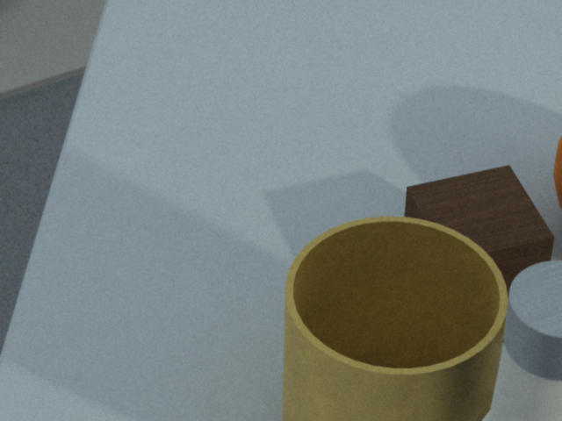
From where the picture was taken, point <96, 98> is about 95.4 centimeters away.
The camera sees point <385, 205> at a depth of 90.1 centimeters.
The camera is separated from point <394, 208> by 89.9 centimeters.
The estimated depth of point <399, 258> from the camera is 78.1 centimeters.
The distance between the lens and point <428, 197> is 83.4 centimeters.
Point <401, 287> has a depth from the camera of 79.1 centimeters.
